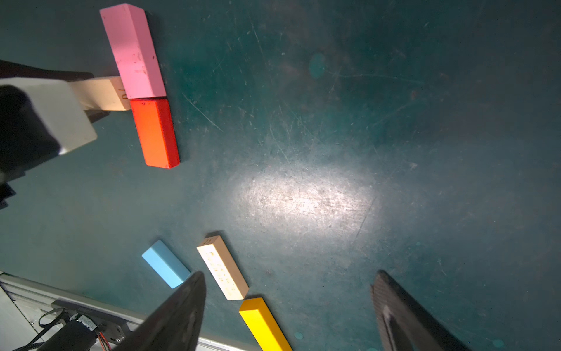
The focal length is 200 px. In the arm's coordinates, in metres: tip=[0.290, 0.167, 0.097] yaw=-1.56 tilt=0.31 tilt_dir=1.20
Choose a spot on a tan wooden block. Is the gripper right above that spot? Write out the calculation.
Tan wooden block: pixel (213, 250)
Where the gripper would land: (312, 198)
Offset right in the picture ≈ -0.103 m
Offset up in the picture ≈ -0.067 m
Picture right, in the arm's axes = (cos(yaw), sin(yaw)) = (cos(-1.56), sin(-1.56)) = (0.011, -1.000)
Picture up, in the arm's axes = (-sin(yaw), cos(yaw)) = (1.000, 0.011)
Move = offset right × picture right + offset up × picture up = -0.103 × (0.011, -1.000) + (-0.067) × (1.000, 0.011) = (-0.068, 0.102) m
Target = tip + move = (0.290, 0.167) + (-0.068, 0.102) = (0.222, 0.269) m
Distance to move = √((-0.068)² + 0.102²) = 0.123 m
Lined up (within 0.02 m)? 0.123 ≥ 0.02, so no
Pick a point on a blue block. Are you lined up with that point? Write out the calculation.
Blue block: pixel (158, 256)
Where the gripper would land: (312, 198)
Offset right in the picture ≈ -0.186 m
Offset up in the picture ≈ -0.096 m
Picture right, in the arm's axes = (cos(yaw), sin(yaw)) = (cos(-1.56), sin(-1.56)) = (0.011, -1.000)
Picture up, in the arm's axes = (-sin(yaw), cos(yaw)) = (1.000, 0.011)
Move = offset right × picture right + offset up × picture up = -0.186 × (0.011, -1.000) + (-0.096) × (1.000, 0.011) = (-0.098, 0.185) m
Target = tip + move = (0.290, 0.167) + (-0.098, 0.185) = (0.192, 0.352) m
Distance to move = √((-0.098)² + 0.185²) = 0.209 m
Lined up (within 0.02 m)? 0.209 ≥ 0.02, so no
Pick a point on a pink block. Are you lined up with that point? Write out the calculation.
Pink block: pixel (125, 22)
Where the gripper would land: (312, 198)
Offset right in the picture ≈ -0.146 m
Offset up in the picture ≈ 0.130 m
Picture right, in the arm's axes = (cos(yaw), sin(yaw)) = (cos(-1.56), sin(-1.56)) = (0.011, -1.000)
Picture up, in the arm's axes = (-sin(yaw), cos(yaw)) = (1.000, 0.011)
Move = offset right × picture right + offset up × picture up = -0.146 × (0.011, -1.000) + 0.130 × (1.000, 0.011) = (0.128, 0.147) m
Target = tip + move = (0.290, 0.167) + (0.128, 0.147) = (0.418, 0.314) m
Distance to move = √(0.128² + 0.147²) = 0.195 m
Lined up (within 0.02 m)? 0.195 ≥ 0.02, so no
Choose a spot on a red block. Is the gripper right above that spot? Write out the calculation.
Red block: pixel (150, 110)
Where the gripper would land: (312, 198)
Offset right in the picture ≈ -0.143 m
Offset up in the picture ≈ 0.070 m
Picture right, in the arm's axes = (cos(yaw), sin(yaw)) = (cos(-1.56), sin(-1.56)) = (0.011, -1.000)
Picture up, in the arm's axes = (-sin(yaw), cos(yaw)) = (1.000, 0.011)
Move = offset right × picture right + offset up × picture up = -0.143 × (0.011, -1.000) + 0.070 × (1.000, 0.011) = (0.068, 0.144) m
Target = tip + move = (0.290, 0.167) + (0.068, 0.144) = (0.358, 0.311) m
Distance to move = √(0.068² + 0.144²) = 0.159 m
Lined up (within 0.02 m)? 0.159 ≥ 0.02, so no
